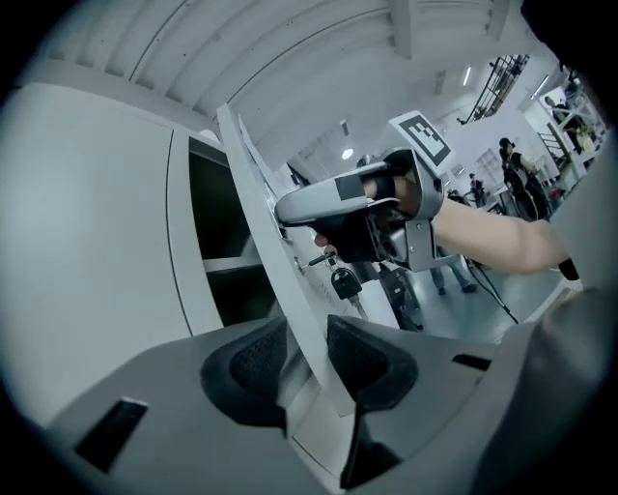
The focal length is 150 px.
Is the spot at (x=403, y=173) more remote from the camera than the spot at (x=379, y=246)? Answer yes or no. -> no
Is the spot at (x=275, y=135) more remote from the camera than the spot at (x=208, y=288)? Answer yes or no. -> yes
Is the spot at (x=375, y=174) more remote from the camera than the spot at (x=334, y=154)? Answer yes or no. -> no
